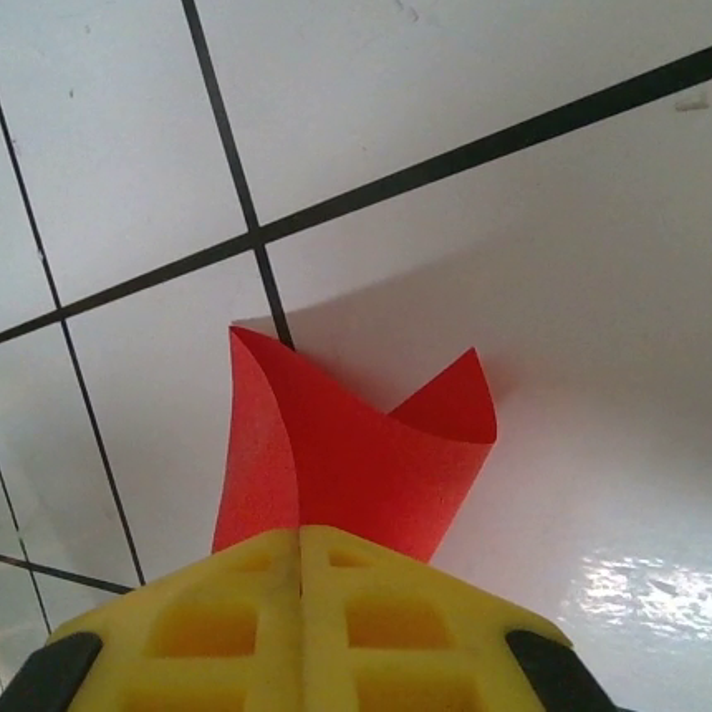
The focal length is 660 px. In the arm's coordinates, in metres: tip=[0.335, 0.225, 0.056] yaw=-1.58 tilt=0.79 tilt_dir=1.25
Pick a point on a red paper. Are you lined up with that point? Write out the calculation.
Red paper: pixel (315, 456)
Going straight down, the gripper lands at: (409, 491)
Offset right in the picture ≈ -0.014 m
Offset up in the picture ≈ 0.005 m
Picture right, in the arm's axes = (cos(yaw), sin(yaw)) = (cos(-1.58), sin(-1.58)) = (-0.009, -1.000)
Picture up, in the arm's axes = (-sin(yaw), cos(yaw)) = (1.000, -0.009)
Move = offset right · picture right + offset up · picture up = -0.014 · (-0.009, -1.000) + 0.005 · (1.000, -0.009) = (0.005, 0.014) m
Goal = tip + move = (0.335, 0.225) + (0.005, 0.014) = (0.340, 0.239) m
Length of the move = √(0.005² + 0.014²) = 0.015 m
Lined up (within 0.02 m)? 0.015 < 0.02, so yes
